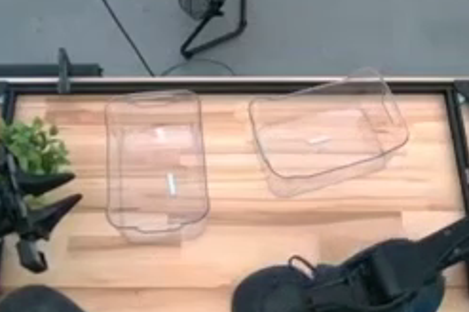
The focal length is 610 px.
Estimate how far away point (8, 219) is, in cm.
79.6
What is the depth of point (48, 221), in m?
0.831
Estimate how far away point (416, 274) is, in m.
0.730
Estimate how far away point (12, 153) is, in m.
0.862
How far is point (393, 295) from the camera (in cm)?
74.0
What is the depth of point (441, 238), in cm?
72.1
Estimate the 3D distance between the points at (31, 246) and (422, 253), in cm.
49.1
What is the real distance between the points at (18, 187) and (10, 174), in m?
0.028
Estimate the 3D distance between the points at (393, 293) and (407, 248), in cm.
5.8
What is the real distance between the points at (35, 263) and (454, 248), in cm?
51.8
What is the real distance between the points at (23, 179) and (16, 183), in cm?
2.3
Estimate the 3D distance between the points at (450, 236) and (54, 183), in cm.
52.5
